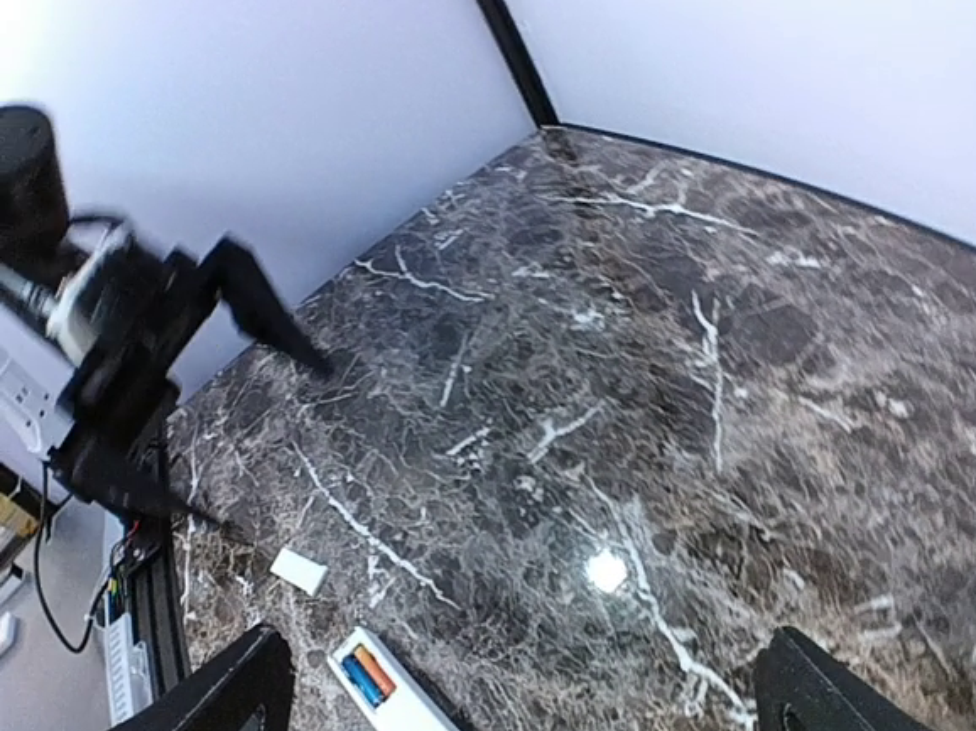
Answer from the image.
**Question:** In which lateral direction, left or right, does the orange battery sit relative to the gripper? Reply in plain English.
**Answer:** Looks like left.

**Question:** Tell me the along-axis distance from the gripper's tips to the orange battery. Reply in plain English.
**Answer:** Around 15.9 cm forward.

